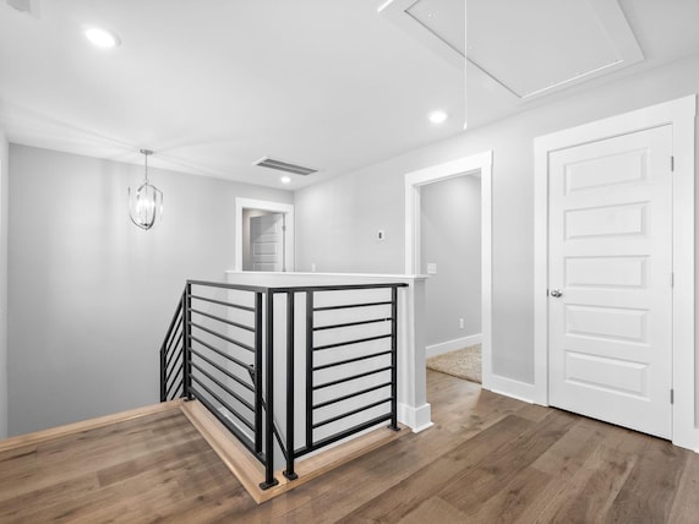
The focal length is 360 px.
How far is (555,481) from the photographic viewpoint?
1.83 meters

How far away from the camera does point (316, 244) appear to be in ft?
17.4

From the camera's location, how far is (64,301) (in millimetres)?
3903

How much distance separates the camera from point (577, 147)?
2.61m

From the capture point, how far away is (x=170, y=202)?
4.64 m

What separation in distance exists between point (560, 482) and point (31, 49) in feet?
12.3

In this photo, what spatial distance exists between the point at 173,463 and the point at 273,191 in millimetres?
4249

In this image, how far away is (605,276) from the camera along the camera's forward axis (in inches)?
97.8

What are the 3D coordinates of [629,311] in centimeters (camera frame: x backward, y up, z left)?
(-239, -33, -189)

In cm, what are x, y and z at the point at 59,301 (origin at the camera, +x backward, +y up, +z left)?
(-387, -43, 315)

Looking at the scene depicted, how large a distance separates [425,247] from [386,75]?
2336mm

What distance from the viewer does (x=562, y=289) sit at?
2.69 metres

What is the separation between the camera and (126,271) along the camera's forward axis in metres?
4.32

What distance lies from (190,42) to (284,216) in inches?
149

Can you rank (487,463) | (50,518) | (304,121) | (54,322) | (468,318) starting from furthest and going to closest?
(468,318) → (54,322) → (304,121) → (487,463) → (50,518)

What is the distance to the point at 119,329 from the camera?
425 cm

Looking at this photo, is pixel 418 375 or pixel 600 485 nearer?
pixel 600 485

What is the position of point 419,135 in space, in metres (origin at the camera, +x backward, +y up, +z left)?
(-3.43, 1.22, -0.67)

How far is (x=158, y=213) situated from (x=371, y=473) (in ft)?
13.2

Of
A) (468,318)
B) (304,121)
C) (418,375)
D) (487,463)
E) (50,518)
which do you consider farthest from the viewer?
(468,318)

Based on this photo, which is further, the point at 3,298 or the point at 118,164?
the point at 118,164

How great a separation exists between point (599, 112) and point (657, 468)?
2.27 metres

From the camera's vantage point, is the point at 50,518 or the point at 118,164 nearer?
the point at 50,518
